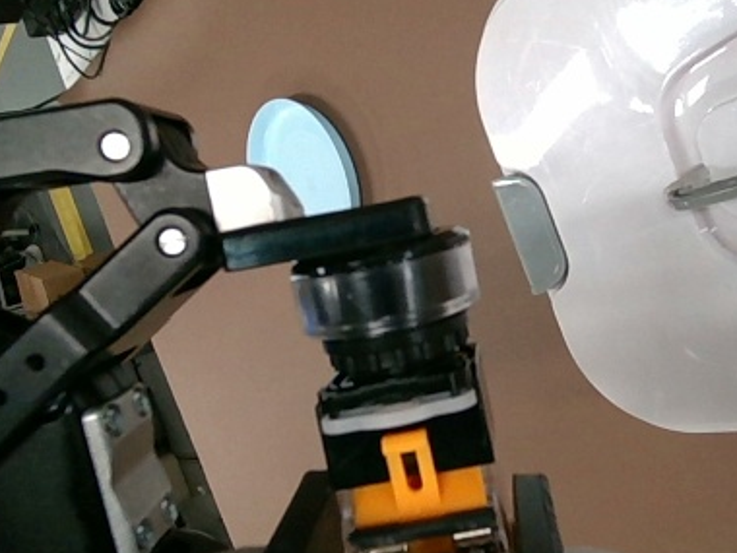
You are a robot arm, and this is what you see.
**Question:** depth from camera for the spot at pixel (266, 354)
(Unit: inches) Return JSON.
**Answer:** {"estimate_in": 39.8}

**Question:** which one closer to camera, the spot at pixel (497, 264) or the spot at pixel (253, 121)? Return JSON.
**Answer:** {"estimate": "spot at pixel (497, 264)"}

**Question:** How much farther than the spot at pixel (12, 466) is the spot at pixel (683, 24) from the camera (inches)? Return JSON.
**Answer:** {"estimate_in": 5.9}

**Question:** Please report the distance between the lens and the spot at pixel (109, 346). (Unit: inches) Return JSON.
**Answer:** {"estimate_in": 5.3}

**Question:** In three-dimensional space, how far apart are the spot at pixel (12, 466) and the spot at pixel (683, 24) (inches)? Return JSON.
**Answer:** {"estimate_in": 10.7}

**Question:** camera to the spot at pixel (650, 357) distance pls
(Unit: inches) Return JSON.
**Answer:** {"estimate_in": 13.6}

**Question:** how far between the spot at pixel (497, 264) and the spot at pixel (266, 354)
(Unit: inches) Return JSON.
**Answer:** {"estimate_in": 18.5}

